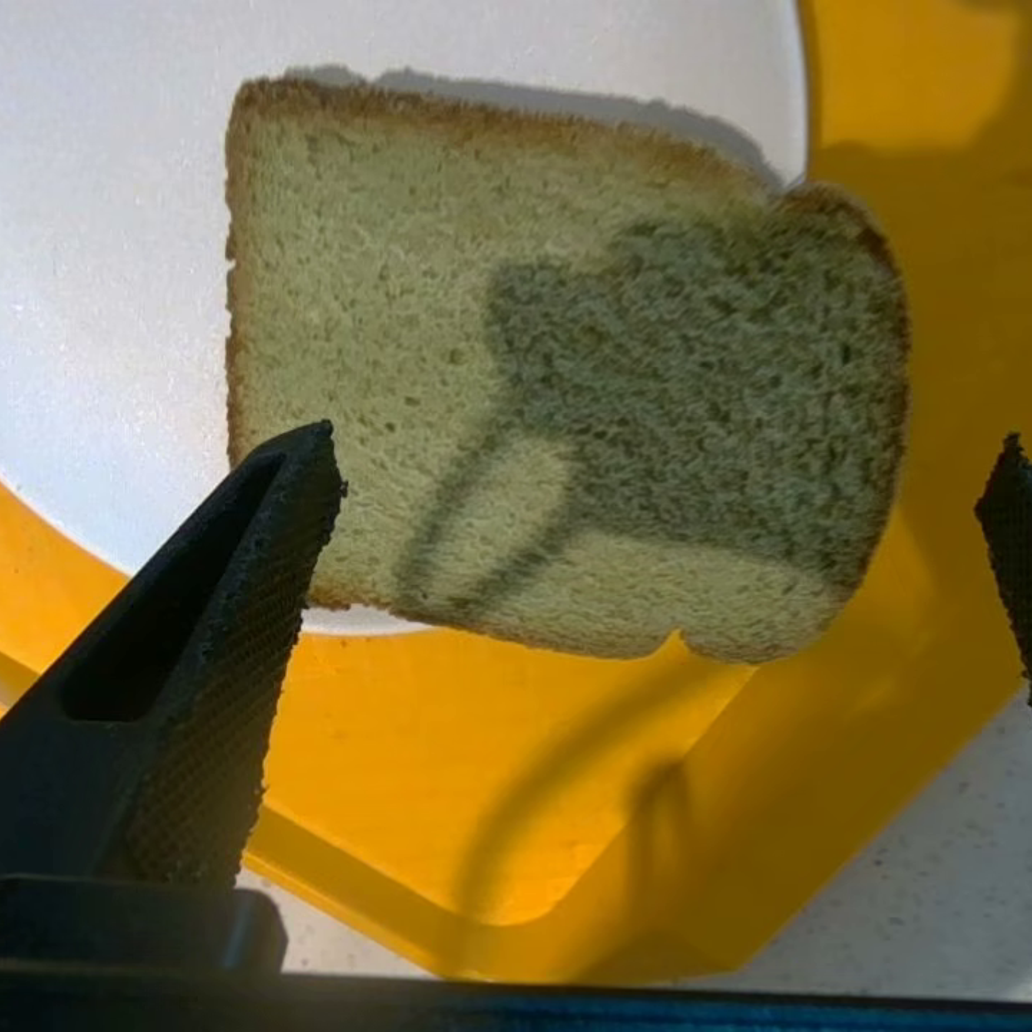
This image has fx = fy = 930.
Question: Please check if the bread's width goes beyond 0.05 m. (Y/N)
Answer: Y

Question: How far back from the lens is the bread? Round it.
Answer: 0.16 m

